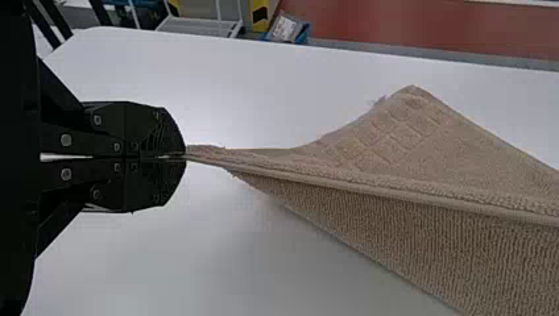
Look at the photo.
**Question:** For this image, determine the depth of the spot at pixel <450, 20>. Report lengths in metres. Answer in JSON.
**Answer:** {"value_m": 2.13}

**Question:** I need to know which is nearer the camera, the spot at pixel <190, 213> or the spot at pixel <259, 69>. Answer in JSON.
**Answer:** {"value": "spot at pixel <190, 213>"}

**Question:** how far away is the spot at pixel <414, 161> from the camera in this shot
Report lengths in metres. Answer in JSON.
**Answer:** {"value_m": 0.28}

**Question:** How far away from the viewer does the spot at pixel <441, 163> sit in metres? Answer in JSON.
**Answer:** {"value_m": 0.28}

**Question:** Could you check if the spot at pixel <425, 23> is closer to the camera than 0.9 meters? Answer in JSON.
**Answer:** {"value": false}

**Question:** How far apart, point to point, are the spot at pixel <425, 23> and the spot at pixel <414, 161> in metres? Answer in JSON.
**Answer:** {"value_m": 2.29}

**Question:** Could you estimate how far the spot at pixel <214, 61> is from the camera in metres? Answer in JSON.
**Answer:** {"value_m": 0.41}

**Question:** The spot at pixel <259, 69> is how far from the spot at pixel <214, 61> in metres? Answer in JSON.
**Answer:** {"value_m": 0.07}

